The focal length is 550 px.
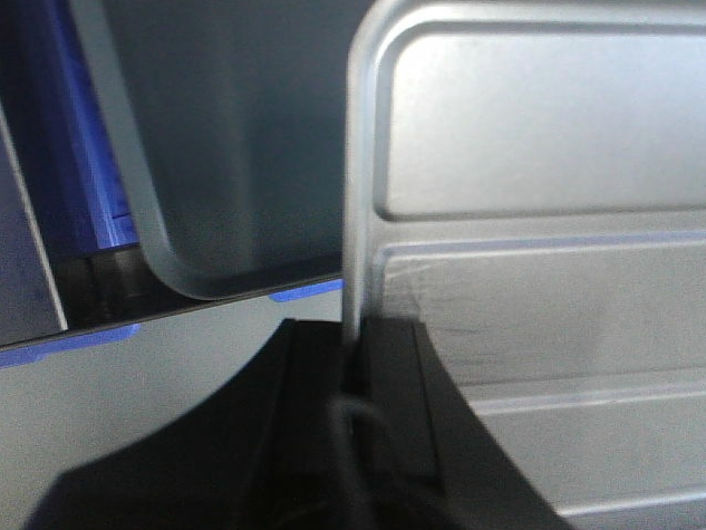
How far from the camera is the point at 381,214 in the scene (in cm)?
11.6

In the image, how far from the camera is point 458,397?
8.8 centimetres

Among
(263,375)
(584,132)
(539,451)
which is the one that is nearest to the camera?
(263,375)

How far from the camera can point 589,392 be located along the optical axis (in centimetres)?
15.6

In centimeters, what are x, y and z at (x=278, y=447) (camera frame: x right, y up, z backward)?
(-1.0, -2.5, -7.5)

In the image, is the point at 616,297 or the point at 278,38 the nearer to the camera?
the point at 616,297

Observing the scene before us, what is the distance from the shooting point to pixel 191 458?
6.7cm

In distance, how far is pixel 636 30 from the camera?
109mm

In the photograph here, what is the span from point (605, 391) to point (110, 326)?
0.709ft

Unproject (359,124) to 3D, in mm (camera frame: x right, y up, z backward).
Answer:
(1, 28, -106)

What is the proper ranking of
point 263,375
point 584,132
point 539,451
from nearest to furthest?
point 263,375 → point 584,132 → point 539,451

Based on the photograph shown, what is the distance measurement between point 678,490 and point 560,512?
0.131ft

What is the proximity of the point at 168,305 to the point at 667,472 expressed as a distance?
0.215 meters

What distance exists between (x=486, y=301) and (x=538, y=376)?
0.102ft

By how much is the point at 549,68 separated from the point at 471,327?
0.063m

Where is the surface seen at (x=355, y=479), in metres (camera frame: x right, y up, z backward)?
(0.000, -0.027, -0.072)

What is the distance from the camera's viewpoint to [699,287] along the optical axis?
0.478ft

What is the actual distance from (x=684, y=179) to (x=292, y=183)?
176 millimetres

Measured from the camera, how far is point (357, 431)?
8.1 centimetres

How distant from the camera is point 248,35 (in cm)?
25.3

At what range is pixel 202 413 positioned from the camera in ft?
0.256

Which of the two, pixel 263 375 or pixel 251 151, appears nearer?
pixel 263 375

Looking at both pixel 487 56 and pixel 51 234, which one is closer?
pixel 487 56
